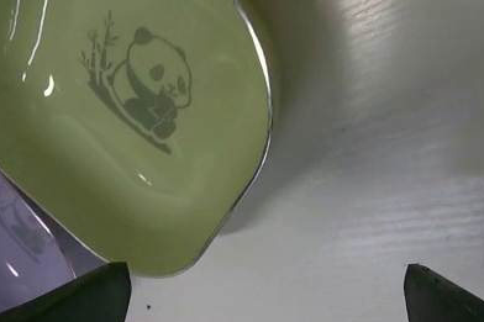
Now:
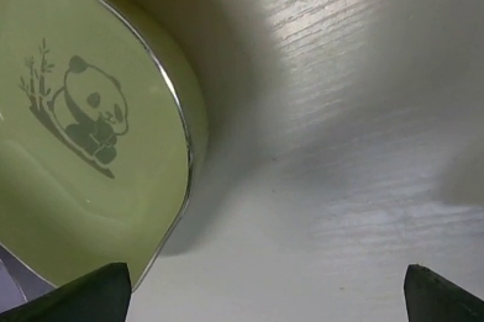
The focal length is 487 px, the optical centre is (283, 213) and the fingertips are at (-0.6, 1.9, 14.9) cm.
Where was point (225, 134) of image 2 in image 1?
[295, 103]
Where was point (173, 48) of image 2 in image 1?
[253, 8]
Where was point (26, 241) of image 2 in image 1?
[80, 216]
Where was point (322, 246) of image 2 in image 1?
[387, 220]
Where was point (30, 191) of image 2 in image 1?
[83, 168]
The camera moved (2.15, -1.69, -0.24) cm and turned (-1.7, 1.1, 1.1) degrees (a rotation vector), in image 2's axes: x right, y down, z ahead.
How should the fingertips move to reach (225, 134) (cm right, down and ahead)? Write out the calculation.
In image 1: (295, 103)
Lens distortion: small
Corrected for the turn = (295, 103) rotated by (1.7, -1.1, -1.1) degrees = (283, 88)
Disparity in x = 283 − 225 = 58 px
Pixels from centre = 283 − 283 = 0 px
Depth = (focal length × move right − pixels from centre × move ahead) ÷ disparity = (487 × 2.15 − 0 × (-0.24)) ÷ 58 = (1047.05 − 0) ÷ 58 = 1047.05 ÷ 58 = 18.1 cm
Right of the camera = (x − centre x) × depth ÷ focal length = (225 − 283) × 18.1 ÷ 487 = -2.2 cm
Down from the camera = (y − centre y) × depth ÷ focal length = (134 − 213) × 18.1 ÷ 487 = -2.9 cm
From the fingertips = (right, down, depth) − fingertips = (-2.2, -2.9, 18.1) − (-0.6, 1.9, 14.9) = (-1.6, -4.8, 3.2) cm
Between the fingers? no
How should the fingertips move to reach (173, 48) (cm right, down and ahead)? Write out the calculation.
In image 1: (253, 8)
Lens distortion: small
Corrected for the turn = (253, 8) rotated by (1.7, -1.1, -1.1) degrees = (239, -9)
Disparity in x = 239 − 173 = 66 px
Pixels from centre = 239 − 283 = -44 px
Depth = (focal length × move right − pixels from centre × move ahead) ÷ disparity = (487 × 2.15 − (-44) × (-0.24)) ÷ 66 = (1047.05 − 10.56) ÷ 66 = 1036.49 ÷ 66 = 15.7 cm
Right of the camera = (x − centre x) × depth ÷ focal length = (173 − 283) × 15.7 ÷ 487 = -3.5 cm
Down from the camera = (y − centre y) × depth ÷ focal length = (48 − 213) × 15.7 ÷ 487 = -5.3 cm
From the fingertips = (right, down, depth) − fingertips = (-3.5, -5.3, 15.7) − (-0.6, 1.9, 14.9) = (-2.9, -7.2, 0.8) cm
Between the fingers? no
